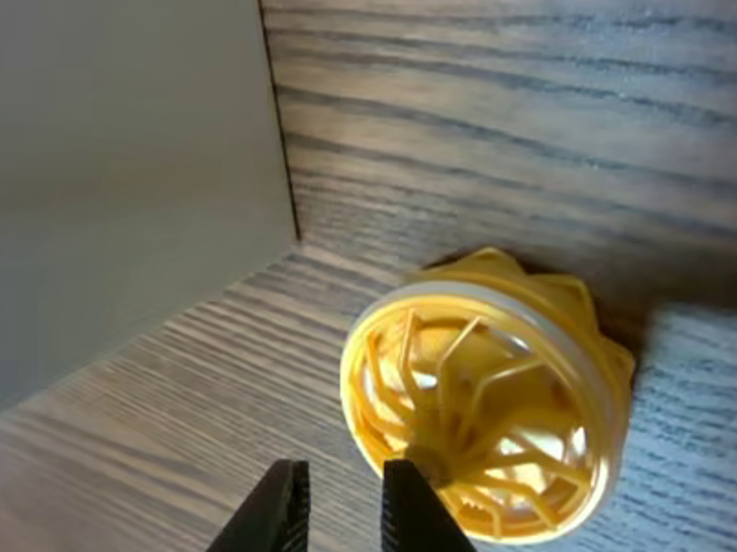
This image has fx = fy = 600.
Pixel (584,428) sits 0.095 metres from the camera.
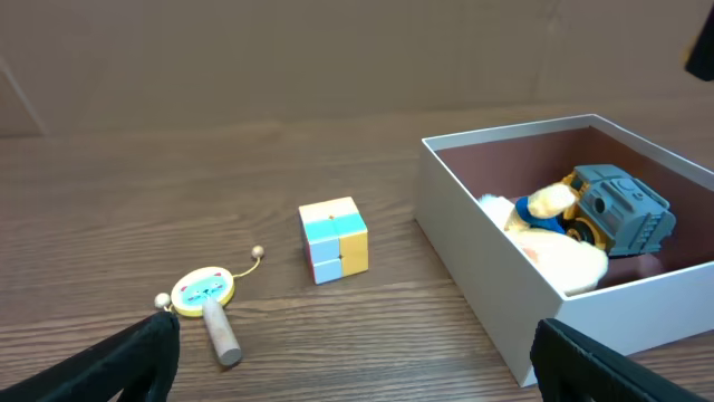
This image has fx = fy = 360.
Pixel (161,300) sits 0.292 metres from the camera.
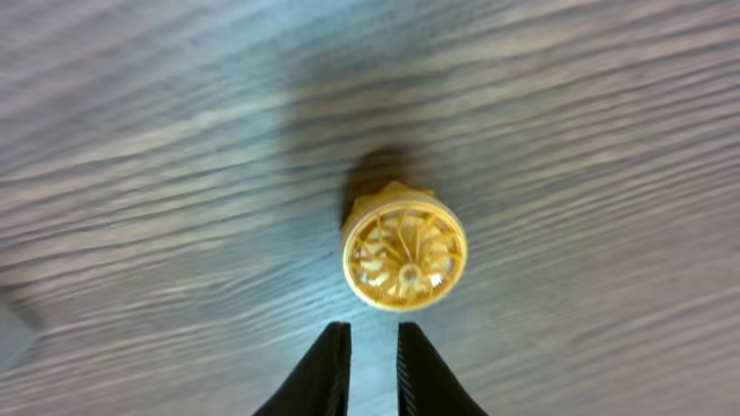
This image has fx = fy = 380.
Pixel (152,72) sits 0.140 metres from the camera.
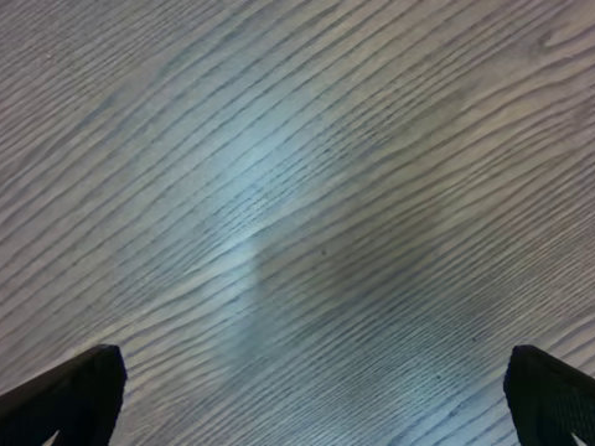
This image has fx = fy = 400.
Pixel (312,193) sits 0.255 metres from the camera.
